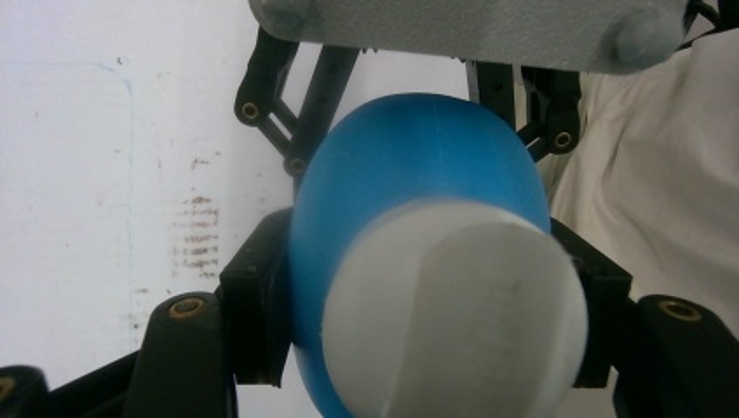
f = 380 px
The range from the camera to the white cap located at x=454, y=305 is 2.2 in.
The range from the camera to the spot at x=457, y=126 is 3.1 in.
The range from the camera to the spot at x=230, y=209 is 13.3 in.
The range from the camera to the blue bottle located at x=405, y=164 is 2.8 in.
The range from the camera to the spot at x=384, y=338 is 2.2 in.
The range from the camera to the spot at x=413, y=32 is 3.1 in.
